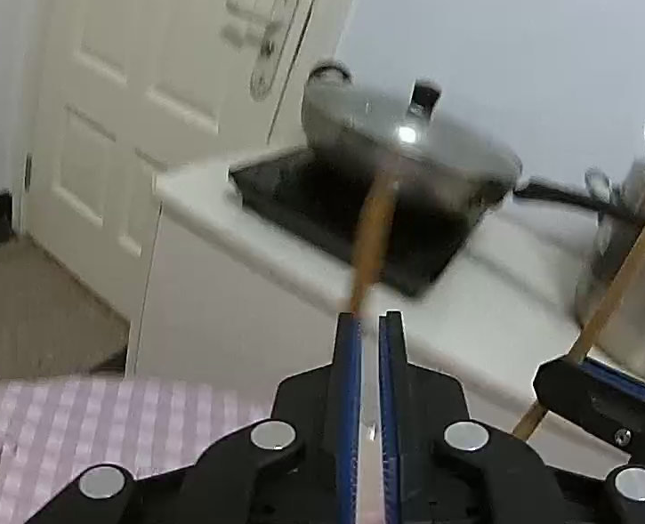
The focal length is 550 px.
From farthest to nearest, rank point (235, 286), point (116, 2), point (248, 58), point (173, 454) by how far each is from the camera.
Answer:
1. point (116, 2)
2. point (248, 58)
3. point (235, 286)
4. point (173, 454)

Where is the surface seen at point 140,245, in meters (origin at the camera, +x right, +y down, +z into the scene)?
(-0.489, -0.034, 1.421)

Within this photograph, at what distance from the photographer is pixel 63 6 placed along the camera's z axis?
4.283 feet

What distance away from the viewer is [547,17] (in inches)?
31.73

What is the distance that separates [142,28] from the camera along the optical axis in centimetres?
119.6

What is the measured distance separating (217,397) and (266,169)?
1.036 feet

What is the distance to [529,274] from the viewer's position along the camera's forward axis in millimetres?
781

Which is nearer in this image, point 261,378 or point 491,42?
point 261,378

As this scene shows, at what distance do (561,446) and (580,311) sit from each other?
222mm

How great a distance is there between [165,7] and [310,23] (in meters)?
0.404

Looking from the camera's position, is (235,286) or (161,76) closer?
(235,286)

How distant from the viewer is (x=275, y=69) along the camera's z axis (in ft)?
3.488

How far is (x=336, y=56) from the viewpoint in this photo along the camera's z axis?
3.273 feet

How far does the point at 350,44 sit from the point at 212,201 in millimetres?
497

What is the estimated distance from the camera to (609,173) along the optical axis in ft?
2.777

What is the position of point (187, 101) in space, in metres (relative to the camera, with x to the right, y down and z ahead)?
(-0.315, -0.360, 1.201)

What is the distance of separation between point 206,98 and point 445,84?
539mm

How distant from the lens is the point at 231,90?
1.132m

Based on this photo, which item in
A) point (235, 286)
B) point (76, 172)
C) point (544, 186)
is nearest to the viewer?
point (544, 186)

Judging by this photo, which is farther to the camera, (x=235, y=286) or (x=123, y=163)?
(x=123, y=163)

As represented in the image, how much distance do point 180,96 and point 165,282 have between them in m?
0.668

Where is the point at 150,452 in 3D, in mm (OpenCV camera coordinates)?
(-139, 156, 413)

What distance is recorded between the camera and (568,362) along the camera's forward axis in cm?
16.7
